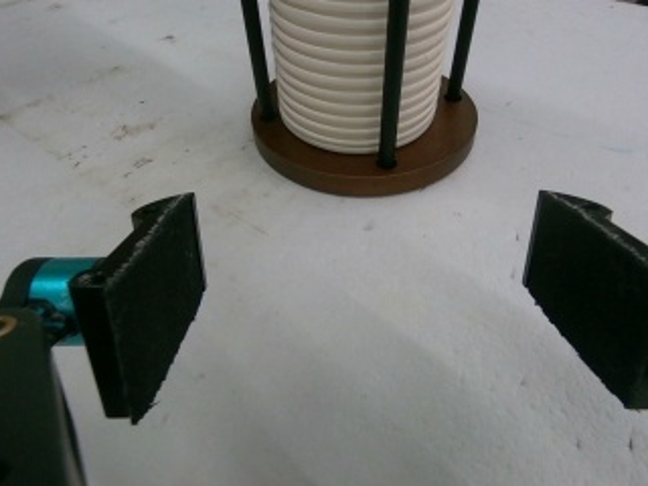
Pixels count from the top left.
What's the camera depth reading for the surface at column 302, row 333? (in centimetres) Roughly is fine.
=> ~14 cm
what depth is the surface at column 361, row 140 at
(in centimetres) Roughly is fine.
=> ~18 cm
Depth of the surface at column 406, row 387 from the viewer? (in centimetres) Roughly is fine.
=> ~13 cm
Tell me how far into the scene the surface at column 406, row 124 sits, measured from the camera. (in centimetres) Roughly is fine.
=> ~18 cm
